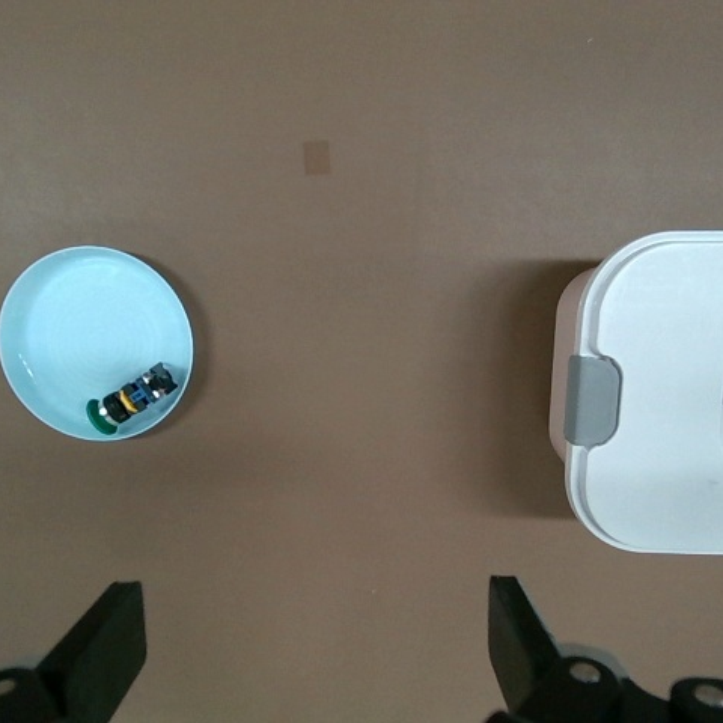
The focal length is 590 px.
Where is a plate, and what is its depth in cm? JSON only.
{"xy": [89, 317], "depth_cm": 56.0}
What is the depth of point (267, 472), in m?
0.588
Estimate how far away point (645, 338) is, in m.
0.407
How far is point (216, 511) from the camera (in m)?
0.595
